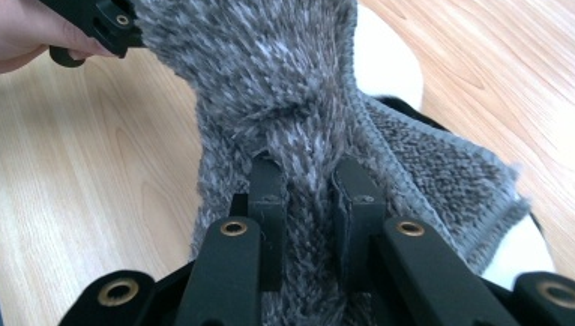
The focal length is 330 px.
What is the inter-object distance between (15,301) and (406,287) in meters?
0.286

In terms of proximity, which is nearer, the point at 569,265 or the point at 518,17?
the point at 569,265

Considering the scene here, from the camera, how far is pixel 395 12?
318mm

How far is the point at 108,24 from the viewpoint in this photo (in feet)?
0.479

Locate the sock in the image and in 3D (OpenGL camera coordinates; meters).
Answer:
(273,68), at (-0.004, 0.025, -0.086)

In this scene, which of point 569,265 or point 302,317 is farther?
point 569,265

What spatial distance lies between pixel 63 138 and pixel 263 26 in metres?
0.269

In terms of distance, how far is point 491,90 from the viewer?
0.283 metres

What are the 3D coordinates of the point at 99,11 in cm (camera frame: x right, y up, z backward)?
(-8.6, 7.0, -14.5)

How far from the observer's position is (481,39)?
0.303 metres

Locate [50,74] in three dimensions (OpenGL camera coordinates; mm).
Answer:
(-228, 85, -301)

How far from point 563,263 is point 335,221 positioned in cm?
23.5

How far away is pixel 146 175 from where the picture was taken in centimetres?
26.1

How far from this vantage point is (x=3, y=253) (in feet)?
0.789

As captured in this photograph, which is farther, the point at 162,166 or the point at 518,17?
the point at 518,17

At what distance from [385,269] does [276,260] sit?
24 millimetres

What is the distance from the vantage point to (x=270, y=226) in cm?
7.6

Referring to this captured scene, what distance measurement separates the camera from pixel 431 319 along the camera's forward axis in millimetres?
50
